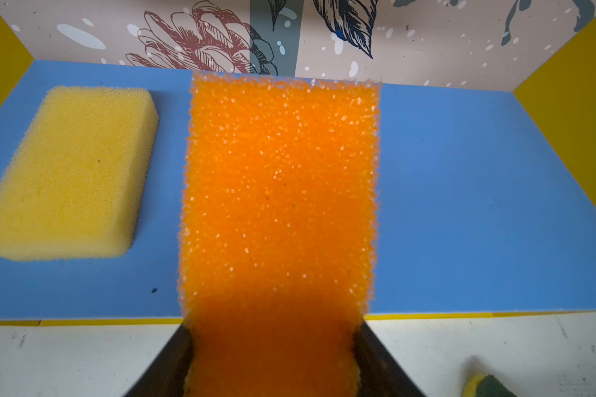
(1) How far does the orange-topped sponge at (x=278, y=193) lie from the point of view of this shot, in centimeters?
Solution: I'd say 7.8 centimeters.
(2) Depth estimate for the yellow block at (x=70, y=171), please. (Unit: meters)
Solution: Approximately 0.149 meters.
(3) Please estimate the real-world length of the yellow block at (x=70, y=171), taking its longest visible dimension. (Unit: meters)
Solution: I'd guess 0.116 meters.
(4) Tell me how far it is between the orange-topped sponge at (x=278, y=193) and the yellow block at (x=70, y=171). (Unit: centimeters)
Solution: That's roughly 14.7 centimeters.
